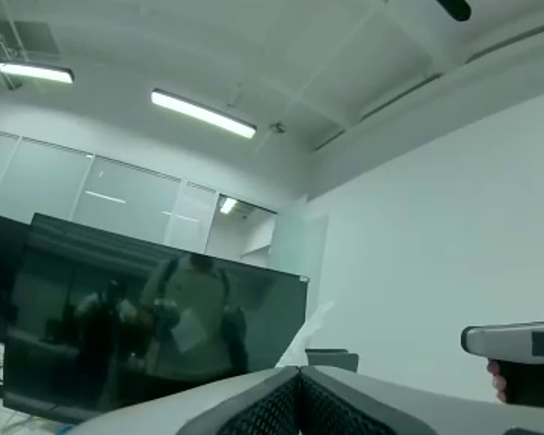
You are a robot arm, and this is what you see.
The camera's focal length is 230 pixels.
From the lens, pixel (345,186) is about 2.53m away.
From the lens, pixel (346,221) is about 2.29m away.
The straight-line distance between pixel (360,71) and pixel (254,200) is 2.08m.
